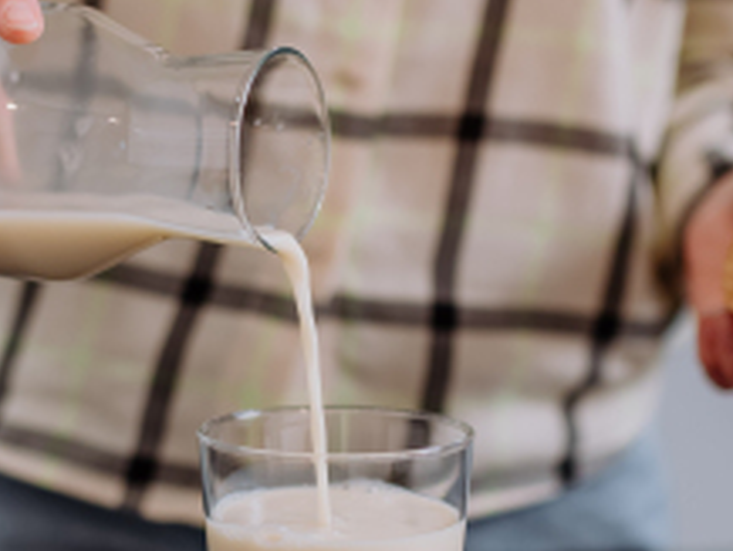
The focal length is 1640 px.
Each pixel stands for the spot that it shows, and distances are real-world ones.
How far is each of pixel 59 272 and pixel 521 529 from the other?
18.5 inches

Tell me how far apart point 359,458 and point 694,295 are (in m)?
0.44

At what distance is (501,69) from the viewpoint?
1.13 metres

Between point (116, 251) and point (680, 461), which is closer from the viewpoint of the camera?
point (116, 251)

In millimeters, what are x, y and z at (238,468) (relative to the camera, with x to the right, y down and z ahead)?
(-57, 86, 726)

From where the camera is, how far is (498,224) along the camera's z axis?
3.73 ft

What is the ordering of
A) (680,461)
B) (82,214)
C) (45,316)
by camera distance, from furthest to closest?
(680,461) > (45,316) > (82,214)

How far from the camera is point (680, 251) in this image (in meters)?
1.17

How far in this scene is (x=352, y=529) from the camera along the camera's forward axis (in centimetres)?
72

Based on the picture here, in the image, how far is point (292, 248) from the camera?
756 mm

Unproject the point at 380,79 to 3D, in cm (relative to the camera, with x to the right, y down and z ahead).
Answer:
(1, -13, 112)

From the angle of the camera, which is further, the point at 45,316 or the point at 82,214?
the point at 45,316

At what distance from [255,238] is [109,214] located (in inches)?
2.7

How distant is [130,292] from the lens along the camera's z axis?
1.09 meters

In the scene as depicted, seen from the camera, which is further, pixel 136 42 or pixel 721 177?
pixel 721 177

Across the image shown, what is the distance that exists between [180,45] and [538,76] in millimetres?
244

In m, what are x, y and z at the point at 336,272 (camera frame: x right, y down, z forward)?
(-0.02, 0.00, 1.11)

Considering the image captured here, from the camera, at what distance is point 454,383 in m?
1.13

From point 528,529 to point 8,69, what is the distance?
1.82ft

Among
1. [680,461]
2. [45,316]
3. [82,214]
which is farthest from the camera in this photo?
[680,461]

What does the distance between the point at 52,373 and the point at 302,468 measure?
0.40 metres

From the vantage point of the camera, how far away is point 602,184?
1157 millimetres

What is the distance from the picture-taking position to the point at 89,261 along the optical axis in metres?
0.79
